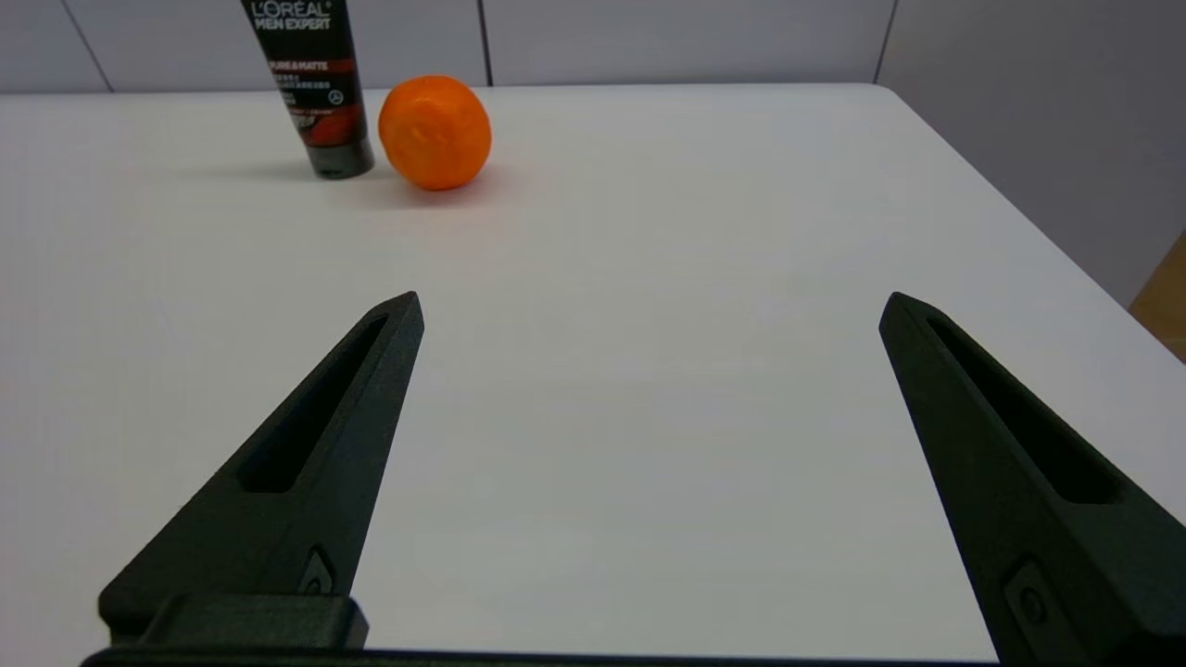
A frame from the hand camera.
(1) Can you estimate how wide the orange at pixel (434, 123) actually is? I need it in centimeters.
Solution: 7.3 cm
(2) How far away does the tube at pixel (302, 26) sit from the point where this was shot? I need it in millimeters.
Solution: 388 mm
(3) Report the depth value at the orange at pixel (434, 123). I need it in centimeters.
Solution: 38.5 cm
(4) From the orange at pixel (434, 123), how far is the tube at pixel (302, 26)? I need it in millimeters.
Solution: 109 mm
